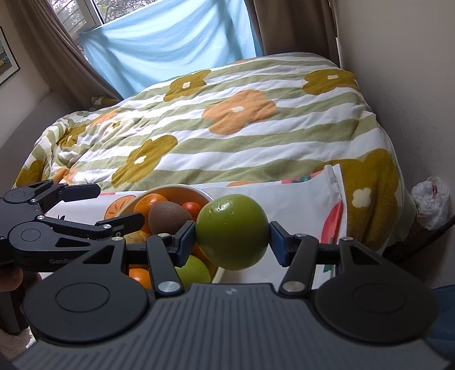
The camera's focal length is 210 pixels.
Q: How wide should I open the fingers to get around the green apple seen at (232, 230)? I need it in mm.
A: 46 millimeters
Q: What's the distance from my viewpoint to the green apple seen at (232, 230)? I need it in mm.
A: 119 millimeters
Q: Work out how far the blue cloth seen at (171, 37) is from the camera's viewpoint. I need it in mm.
A: 1240 millimeters
